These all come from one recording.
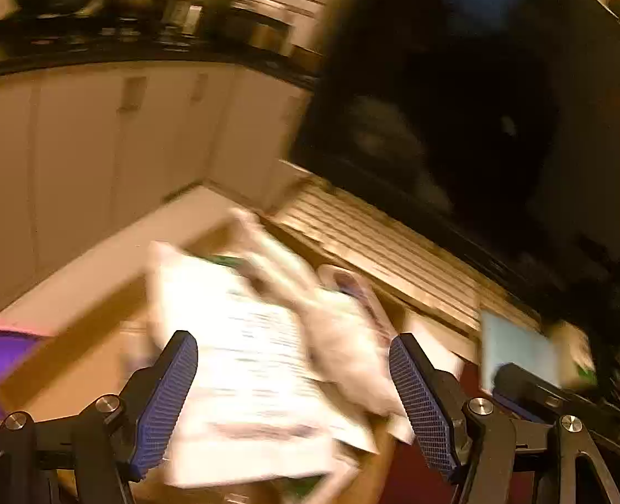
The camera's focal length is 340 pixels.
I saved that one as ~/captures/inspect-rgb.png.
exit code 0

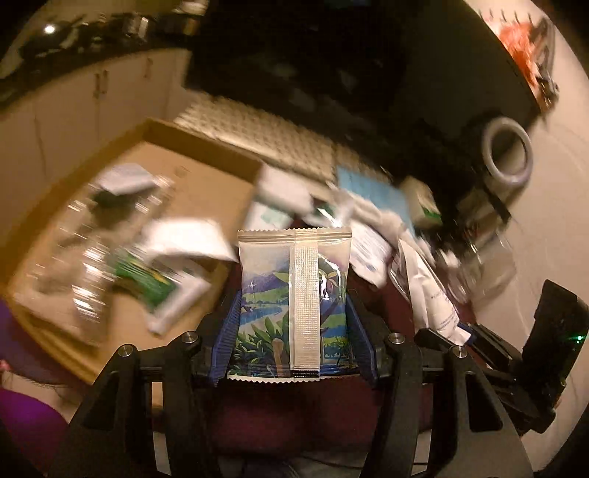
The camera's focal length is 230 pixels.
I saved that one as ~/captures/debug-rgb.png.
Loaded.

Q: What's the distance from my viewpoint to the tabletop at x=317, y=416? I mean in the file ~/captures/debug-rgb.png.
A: Around 0.5 ft
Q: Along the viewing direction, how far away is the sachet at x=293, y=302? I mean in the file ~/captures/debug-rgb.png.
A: Around 0.4 ft
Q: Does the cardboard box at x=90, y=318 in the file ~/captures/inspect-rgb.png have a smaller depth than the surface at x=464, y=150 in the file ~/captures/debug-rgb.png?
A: Yes
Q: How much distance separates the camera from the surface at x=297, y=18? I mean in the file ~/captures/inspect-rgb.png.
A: Around 5.9 ft
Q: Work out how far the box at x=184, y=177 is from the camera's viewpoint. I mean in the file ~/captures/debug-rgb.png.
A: Around 0.9 ft
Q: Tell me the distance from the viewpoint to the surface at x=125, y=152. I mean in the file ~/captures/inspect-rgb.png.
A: Around 3.5 ft
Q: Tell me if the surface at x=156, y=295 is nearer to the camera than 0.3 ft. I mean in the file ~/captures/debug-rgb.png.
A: No
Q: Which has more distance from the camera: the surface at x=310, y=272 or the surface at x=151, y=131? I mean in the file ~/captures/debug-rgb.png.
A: The surface at x=151, y=131
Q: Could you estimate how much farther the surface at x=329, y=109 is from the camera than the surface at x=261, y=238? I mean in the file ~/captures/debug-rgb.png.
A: Around 0.8 ft
